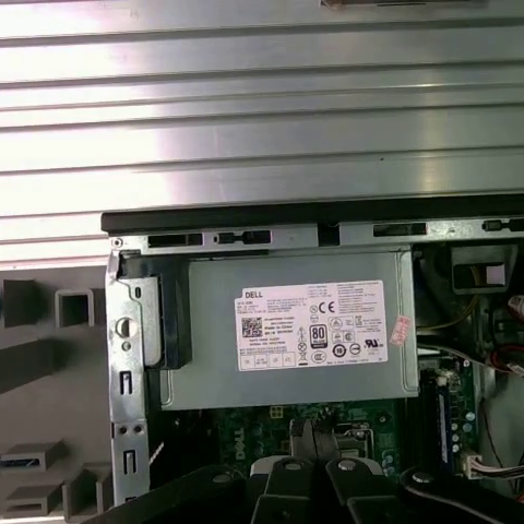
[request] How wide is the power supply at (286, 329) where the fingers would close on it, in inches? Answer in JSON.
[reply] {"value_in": 4.1}
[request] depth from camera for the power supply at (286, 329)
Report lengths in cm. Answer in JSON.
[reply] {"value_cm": 22.2}
